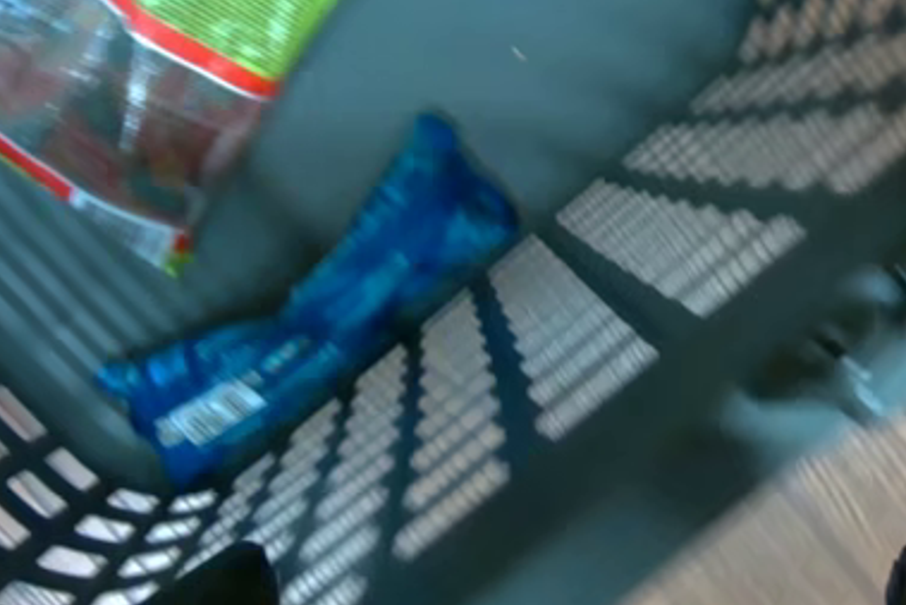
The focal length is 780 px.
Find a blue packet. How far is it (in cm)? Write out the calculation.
Location: (240, 381)
Opposite edges: (145, 438), (480, 175)
Span in the image = sqrt((480 - 145)^2 + (438 - 175)^2) = 426 px
Real span ≈ 17.6 cm
Depth = focal length * real span / span in the image = 780 * 17.6 / 426 = 32.2 cm
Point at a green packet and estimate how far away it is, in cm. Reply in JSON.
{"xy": [101, 56], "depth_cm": 27.9}
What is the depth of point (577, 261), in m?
0.242
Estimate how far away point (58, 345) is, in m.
0.332
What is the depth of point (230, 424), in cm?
31.5
